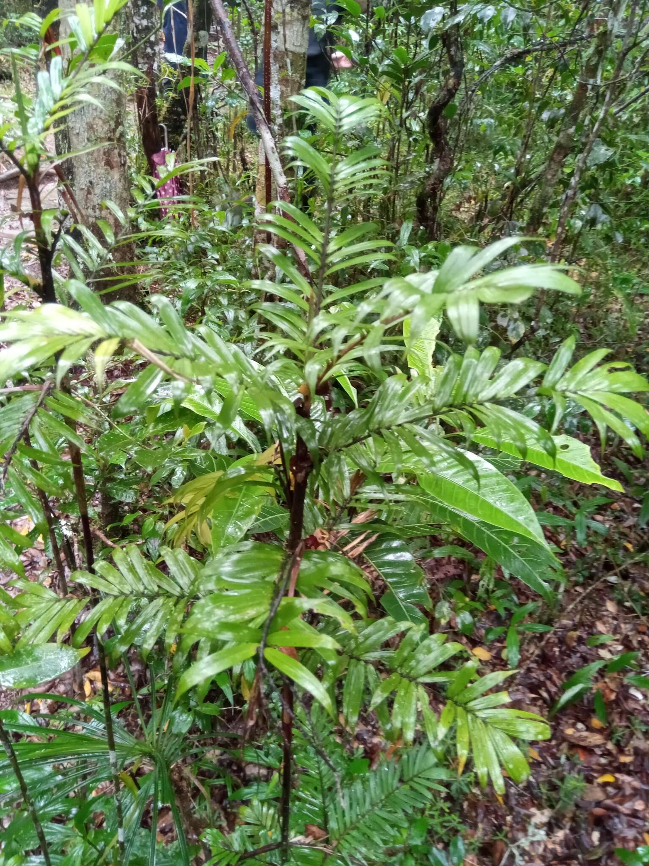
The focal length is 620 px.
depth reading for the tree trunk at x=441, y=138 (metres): 2.27
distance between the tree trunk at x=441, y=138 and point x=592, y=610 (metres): 1.73
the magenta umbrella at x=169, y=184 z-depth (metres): 2.57
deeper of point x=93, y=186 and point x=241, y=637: point x=93, y=186
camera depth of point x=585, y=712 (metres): 1.83
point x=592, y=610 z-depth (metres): 2.03
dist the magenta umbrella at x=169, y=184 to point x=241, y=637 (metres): 2.28
